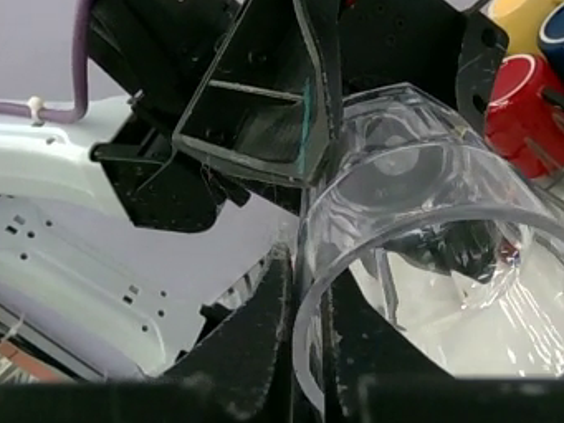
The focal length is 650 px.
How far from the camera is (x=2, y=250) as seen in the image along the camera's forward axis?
0.50 metres

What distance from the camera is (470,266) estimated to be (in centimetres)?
17.0

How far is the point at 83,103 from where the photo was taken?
0.38m

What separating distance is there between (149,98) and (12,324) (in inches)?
24.89

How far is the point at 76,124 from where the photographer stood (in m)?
0.39

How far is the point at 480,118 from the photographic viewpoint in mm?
221

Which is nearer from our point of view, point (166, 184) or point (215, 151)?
point (215, 151)

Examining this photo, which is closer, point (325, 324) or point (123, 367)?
point (325, 324)

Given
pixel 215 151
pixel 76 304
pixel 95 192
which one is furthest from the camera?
pixel 76 304

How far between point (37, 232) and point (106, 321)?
3.52 inches

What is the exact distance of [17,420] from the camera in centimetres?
3.5

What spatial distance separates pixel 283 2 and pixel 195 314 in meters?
0.40

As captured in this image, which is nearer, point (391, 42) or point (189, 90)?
point (391, 42)

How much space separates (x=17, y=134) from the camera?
0.40 metres

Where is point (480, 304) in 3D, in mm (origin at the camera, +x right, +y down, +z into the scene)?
(51, 24, 165)

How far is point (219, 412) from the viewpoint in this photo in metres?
0.04

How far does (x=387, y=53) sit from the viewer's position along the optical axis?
0.24 meters

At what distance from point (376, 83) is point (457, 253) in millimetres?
86

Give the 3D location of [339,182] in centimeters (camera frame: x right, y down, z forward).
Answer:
(1.3, -0.7, 14.3)

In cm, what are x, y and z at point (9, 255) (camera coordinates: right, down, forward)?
(-20.6, 3.3, 50.4)

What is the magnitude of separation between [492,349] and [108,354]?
0.81m

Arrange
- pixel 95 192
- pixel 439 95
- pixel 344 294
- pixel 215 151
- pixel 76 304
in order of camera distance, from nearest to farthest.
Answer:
pixel 344 294
pixel 215 151
pixel 439 95
pixel 95 192
pixel 76 304

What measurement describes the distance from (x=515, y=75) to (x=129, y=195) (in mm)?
363
